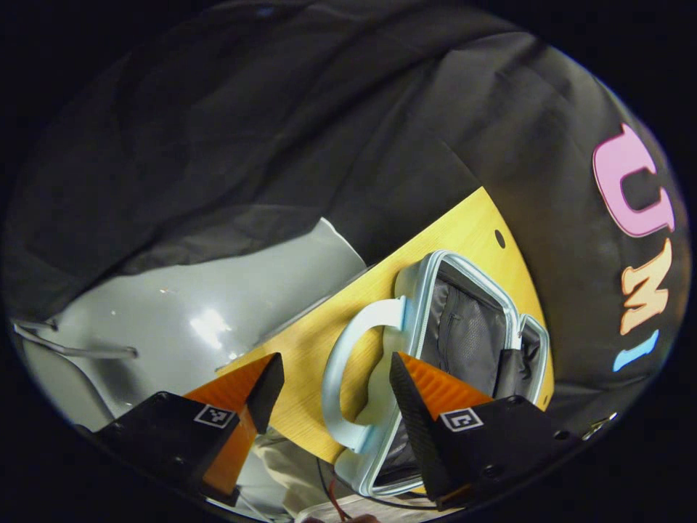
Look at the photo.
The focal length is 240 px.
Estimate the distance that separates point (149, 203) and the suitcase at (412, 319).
about 525 mm
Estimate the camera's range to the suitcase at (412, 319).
about 164 mm
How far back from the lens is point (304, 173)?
about 616 mm
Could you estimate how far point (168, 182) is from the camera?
about 331 mm
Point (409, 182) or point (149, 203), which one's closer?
point (149, 203)
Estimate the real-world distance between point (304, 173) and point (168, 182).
about 381 mm
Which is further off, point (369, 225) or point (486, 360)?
point (369, 225)
